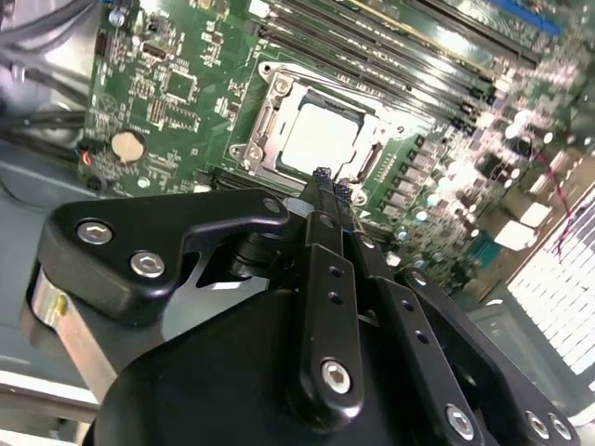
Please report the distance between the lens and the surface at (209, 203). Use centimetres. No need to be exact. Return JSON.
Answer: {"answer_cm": 10}
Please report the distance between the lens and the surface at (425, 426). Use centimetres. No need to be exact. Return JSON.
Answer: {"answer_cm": 6}
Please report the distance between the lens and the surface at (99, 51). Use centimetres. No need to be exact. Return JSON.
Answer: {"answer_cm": 21}
